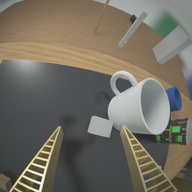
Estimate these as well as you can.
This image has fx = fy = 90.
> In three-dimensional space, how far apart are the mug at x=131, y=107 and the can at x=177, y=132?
Just about 6.9 in.
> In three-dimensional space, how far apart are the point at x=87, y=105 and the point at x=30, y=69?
Just about 6.1 in.
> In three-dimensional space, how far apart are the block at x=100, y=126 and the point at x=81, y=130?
Just about 1.5 in.
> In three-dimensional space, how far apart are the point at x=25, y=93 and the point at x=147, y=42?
Just about 111.4 in.
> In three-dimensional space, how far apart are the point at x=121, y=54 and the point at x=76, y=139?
Just about 58.8 in.
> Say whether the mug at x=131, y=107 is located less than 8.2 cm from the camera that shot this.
no
